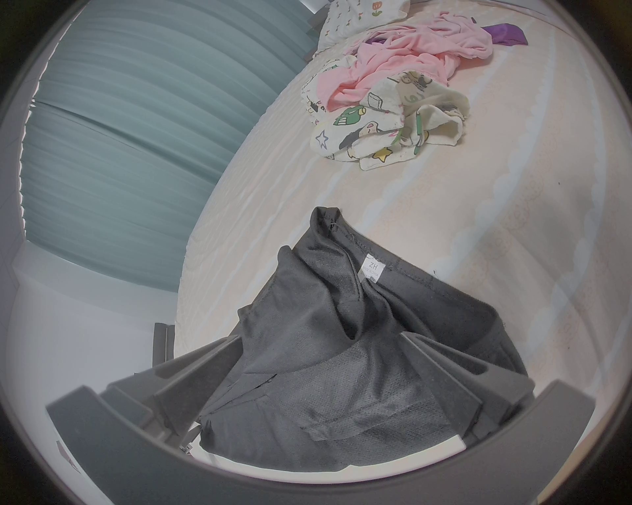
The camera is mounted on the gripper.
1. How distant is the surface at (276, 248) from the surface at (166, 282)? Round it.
approximately 100 inches
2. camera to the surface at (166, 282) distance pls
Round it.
approximately 72 inches
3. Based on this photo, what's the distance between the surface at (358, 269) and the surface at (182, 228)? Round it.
approximately 76 inches
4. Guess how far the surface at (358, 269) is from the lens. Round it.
approximately 6 inches
